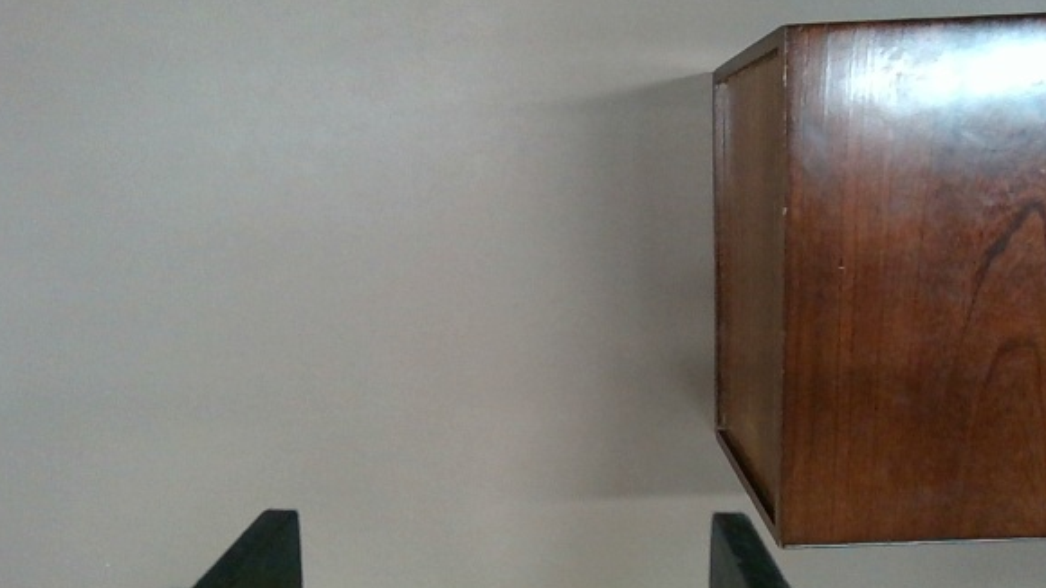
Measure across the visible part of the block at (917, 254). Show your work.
Real size ≈ 33.9 cm
Edges: (916, 20), (920, 539)
Apparent size = √((920 - 916)² + (539 - 20)²) = 519 px
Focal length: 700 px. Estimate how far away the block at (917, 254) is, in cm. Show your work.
Distance = focal length · real size / apparent size = 700 · 33.9 / 519 = 45.7 cm
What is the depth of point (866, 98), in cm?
42.7
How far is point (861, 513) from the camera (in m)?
0.470
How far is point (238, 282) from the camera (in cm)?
67.3
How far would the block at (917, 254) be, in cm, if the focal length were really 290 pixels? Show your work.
Distance = focal length · real size / apparent size = 290 · 33.9 / 519 = 18.9 cm
